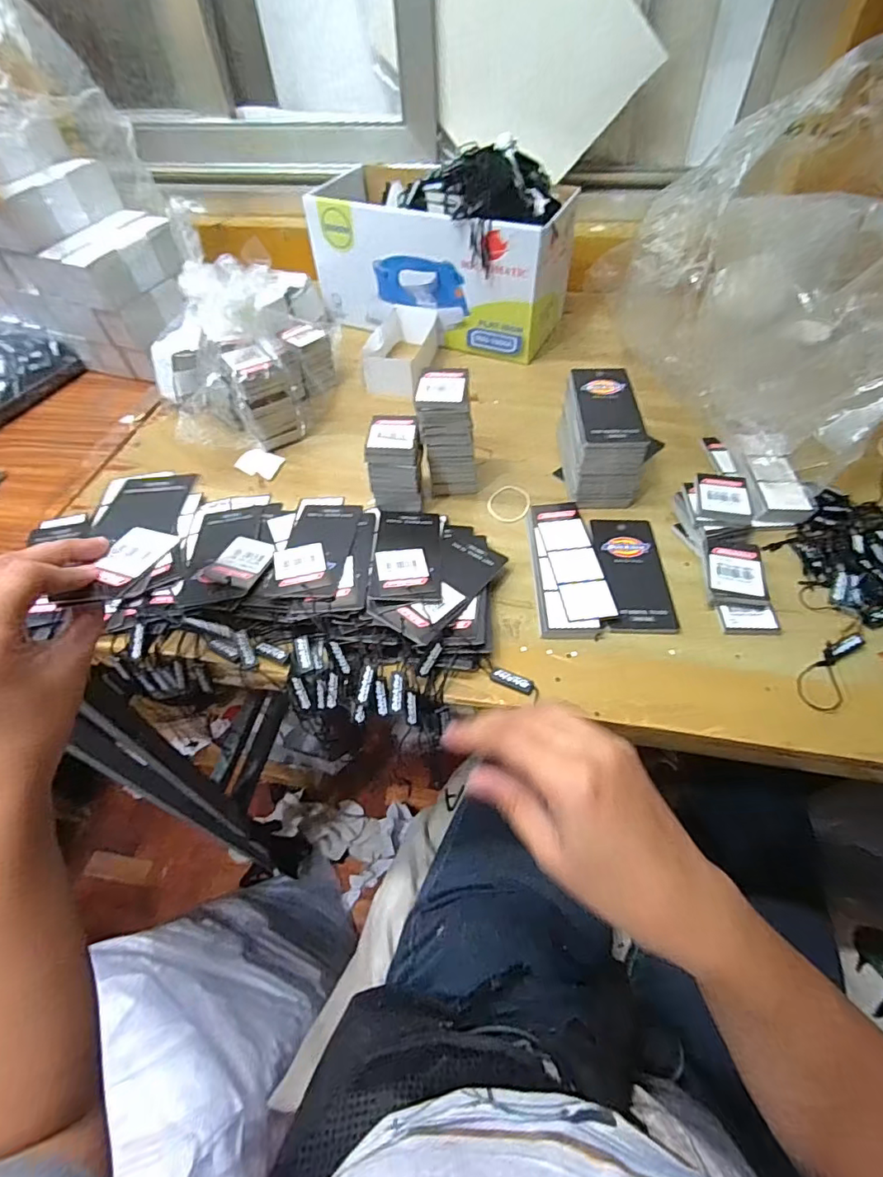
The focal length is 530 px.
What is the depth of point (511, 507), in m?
0.46
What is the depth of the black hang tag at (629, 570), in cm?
40.2
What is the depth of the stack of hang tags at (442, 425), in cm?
43.9
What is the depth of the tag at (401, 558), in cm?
39.6
